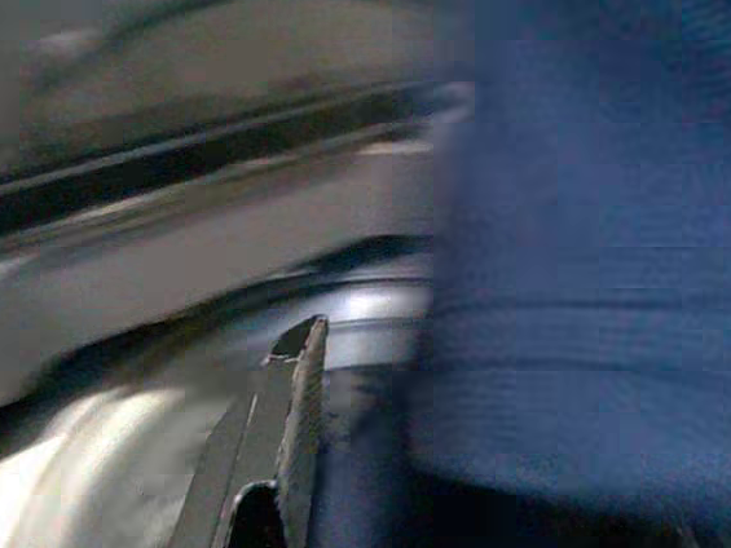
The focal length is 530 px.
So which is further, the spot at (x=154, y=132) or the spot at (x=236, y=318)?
the spot at (x=236, y=318)

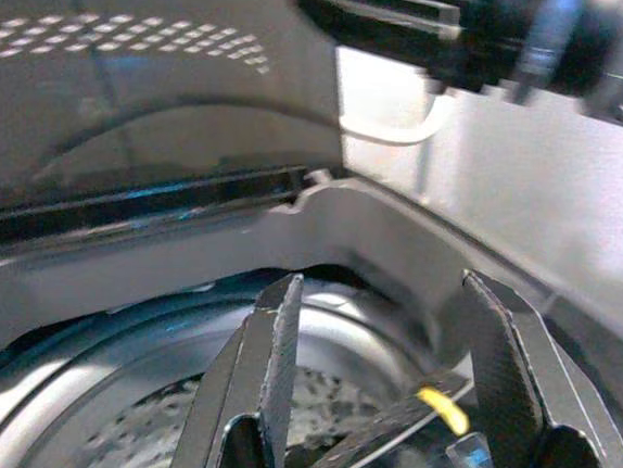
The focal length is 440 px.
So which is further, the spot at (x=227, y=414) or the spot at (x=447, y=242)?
the spot at (x=447, y=242)

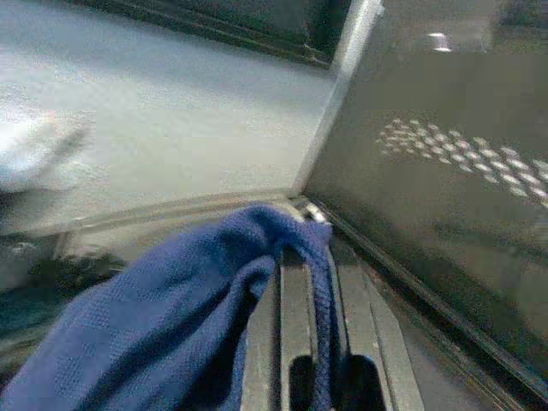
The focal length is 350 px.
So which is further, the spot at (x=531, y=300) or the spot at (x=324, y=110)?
the spot at (x=324, y=110)

